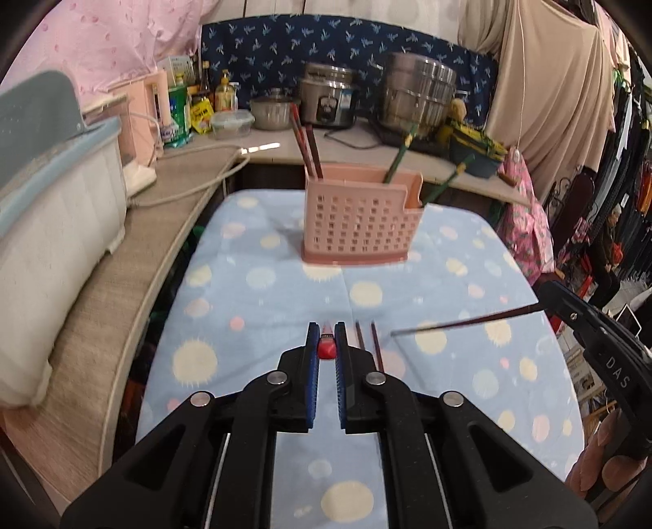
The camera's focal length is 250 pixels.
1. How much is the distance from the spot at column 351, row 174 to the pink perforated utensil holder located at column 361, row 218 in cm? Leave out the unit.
7
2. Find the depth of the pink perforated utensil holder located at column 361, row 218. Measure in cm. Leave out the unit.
35
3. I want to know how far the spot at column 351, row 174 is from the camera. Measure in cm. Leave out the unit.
36
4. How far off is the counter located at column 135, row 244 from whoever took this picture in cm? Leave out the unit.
30
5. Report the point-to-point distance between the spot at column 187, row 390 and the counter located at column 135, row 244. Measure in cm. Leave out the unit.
23
